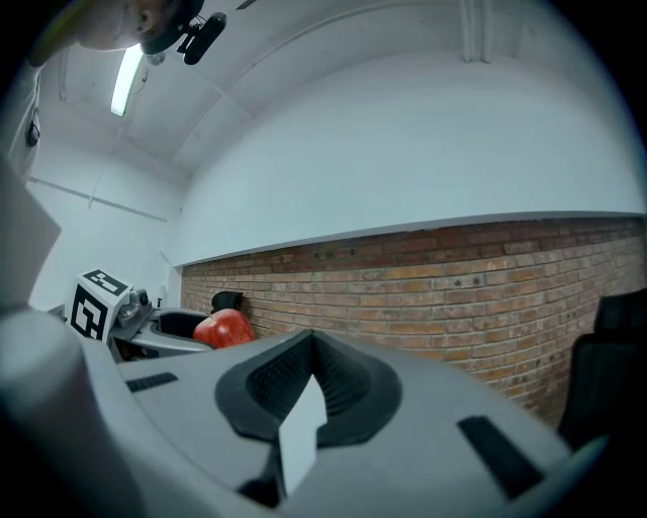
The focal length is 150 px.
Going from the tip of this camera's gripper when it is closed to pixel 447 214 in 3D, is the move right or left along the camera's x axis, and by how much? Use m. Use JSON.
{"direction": "right", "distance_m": 0.448}

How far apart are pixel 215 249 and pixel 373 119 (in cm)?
132.5

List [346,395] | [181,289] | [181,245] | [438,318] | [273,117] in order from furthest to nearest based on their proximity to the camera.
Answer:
[181,289], [181,245], [273,117], [438,318], [346,395]

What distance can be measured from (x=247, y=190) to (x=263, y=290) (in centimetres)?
69.3

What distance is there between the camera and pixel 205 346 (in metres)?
0.129

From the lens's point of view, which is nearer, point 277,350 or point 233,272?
point 277,350

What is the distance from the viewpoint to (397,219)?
512 millimetres

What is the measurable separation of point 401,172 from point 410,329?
63.6 centimetres

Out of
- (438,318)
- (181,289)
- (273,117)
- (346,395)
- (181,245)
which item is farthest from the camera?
(181,289)

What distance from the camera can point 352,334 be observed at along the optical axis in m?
0.643

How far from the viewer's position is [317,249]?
31.43 inches

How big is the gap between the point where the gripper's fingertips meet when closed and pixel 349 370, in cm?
4.2

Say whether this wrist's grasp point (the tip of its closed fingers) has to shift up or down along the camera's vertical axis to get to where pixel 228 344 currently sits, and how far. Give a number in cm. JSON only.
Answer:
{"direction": "down", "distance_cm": 4.7}

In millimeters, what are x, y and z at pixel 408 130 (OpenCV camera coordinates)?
(413, -597, 533)

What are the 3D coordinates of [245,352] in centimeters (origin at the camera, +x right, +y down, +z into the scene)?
(-4.0, 5.0, 6.9)

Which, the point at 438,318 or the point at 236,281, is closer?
the point at 438,318

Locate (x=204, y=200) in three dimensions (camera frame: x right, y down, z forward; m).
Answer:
(-1.216, -0.598, 1.331)

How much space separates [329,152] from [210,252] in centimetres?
110.4

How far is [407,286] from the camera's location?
0.578 meters

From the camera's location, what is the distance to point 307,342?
102mm

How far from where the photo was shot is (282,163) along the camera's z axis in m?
0.843

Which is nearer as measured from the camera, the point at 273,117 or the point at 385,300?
the point at 385,300

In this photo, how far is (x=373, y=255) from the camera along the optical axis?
66.6cm

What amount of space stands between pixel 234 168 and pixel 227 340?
4.872 ft

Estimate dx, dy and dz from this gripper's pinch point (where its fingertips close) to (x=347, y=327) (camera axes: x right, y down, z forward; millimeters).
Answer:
(129, 266, 554)

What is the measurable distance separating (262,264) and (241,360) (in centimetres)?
96.7

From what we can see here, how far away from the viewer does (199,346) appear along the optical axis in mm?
125
